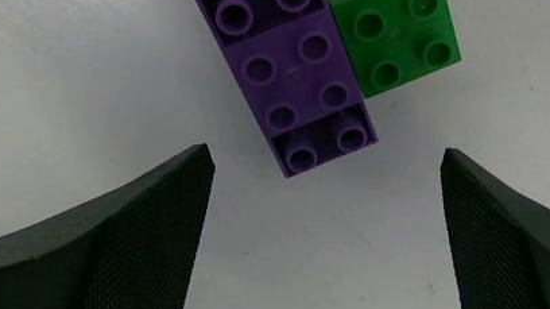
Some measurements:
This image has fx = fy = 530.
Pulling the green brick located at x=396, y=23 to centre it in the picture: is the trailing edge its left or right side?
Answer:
Right
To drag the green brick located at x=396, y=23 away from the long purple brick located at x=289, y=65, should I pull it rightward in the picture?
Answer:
Yes
